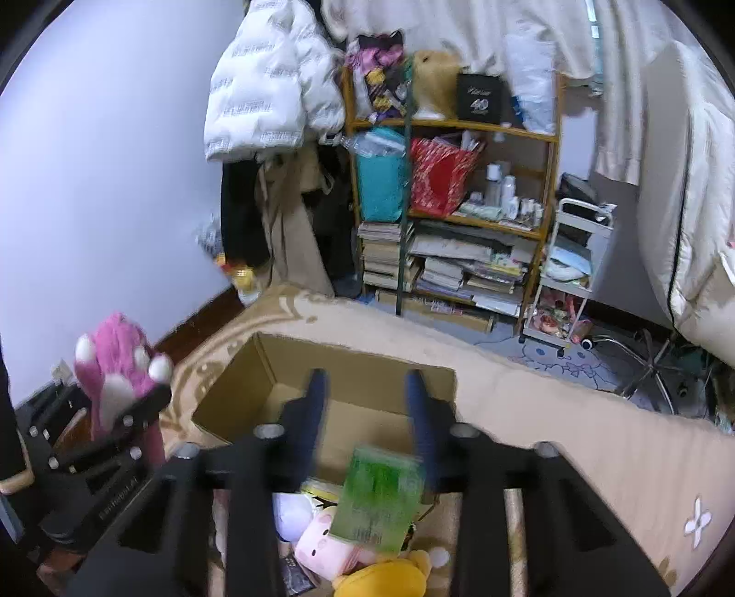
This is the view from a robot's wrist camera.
| viewer distance to point column 215, row 230 | 101.7 centimetres |
| range to the rug seen at column 574, row 413 | 31.9 centimetres |
| camera-nearest of point column 528, row 145 and the cardboard box seen at column 230, row 400 | The cardboard box seen at column 230, row 400 |
| point column 256, row 76 depth | 54.4 centimetres |
| depth diff point column 189, row 298 - point column 415, row 210 | 19.1 centimetres |
| point column 314, row 198 camera depth | 106.7 centimetres |
| camera-to-point column 171, row 407 distance | 36.9 centimetres |
| distance the cardboard box seen at column 230, row 400 to point column 528, row 145 | 116.9 centimetres |
